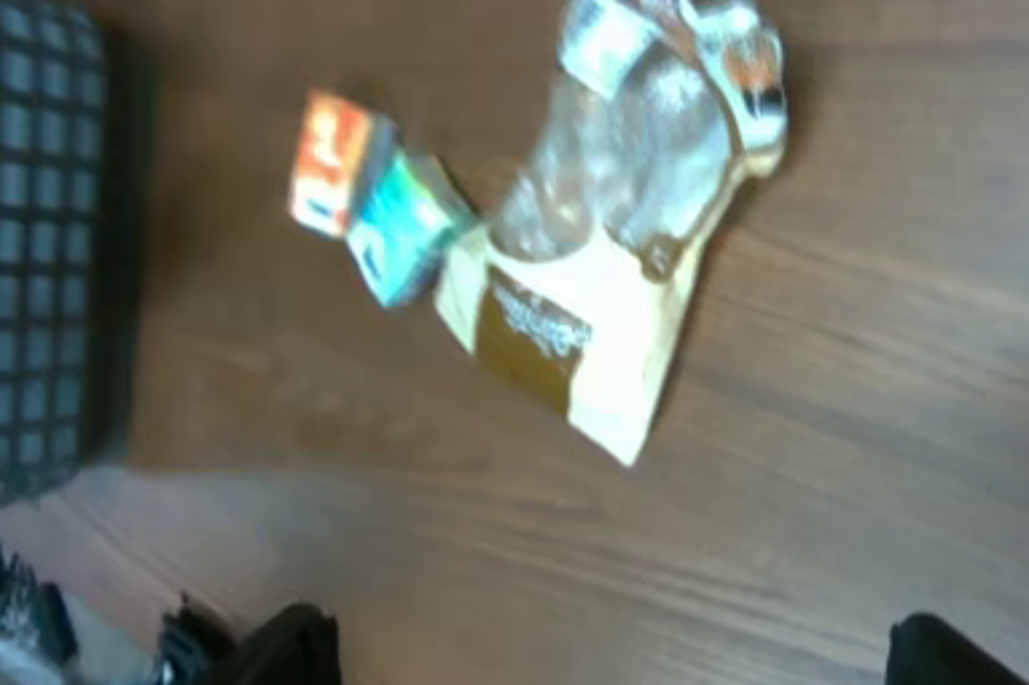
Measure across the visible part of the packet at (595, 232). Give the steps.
Physical span ~ 20.2 cm
Edges: (522, 384), (704, 6)
Apparent span = sqrt((704 - 522)**2 + (384 - 6)**2) = 420 px
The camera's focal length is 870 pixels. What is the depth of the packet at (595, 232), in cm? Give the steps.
Distance = focal length * physical span / apparent span = 870 * 20.2 / 420 = 41.8 cm
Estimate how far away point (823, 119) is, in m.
0.387
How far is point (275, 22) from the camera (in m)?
0.562
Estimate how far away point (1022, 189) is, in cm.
34.8
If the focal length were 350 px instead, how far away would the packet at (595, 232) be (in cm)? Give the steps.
Distance = focal length * physical span / apparent span = 350 * 20.2 / 420 = 16.8 cm
